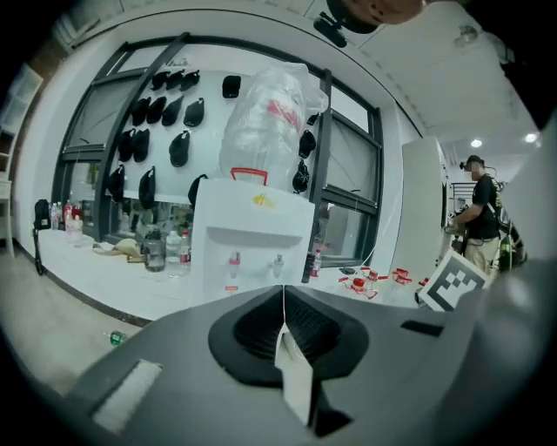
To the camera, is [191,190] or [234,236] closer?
[234,236]

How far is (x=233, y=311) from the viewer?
67mm

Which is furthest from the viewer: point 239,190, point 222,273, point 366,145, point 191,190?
point 366,145

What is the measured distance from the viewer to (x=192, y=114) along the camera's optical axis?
68.5cm

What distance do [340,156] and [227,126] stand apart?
1.115m

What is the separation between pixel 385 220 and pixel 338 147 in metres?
0.935

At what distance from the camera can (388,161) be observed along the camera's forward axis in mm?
1212

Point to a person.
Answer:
(479, 214)

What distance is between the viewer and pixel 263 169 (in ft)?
1.129

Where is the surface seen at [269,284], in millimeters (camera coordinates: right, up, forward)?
(-32, -184, 359)

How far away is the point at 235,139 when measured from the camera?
1.051 feet

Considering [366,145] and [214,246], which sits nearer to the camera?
[214,246]

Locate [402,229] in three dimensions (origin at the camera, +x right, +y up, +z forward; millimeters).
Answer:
(1239, -85, 1050)

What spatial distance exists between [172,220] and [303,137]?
1.215 metres

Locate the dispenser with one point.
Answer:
(253, 234)

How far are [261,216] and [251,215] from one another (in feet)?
0.072

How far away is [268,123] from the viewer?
313 millimetres

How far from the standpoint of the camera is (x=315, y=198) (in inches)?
39.87

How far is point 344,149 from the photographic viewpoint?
44.11 inches
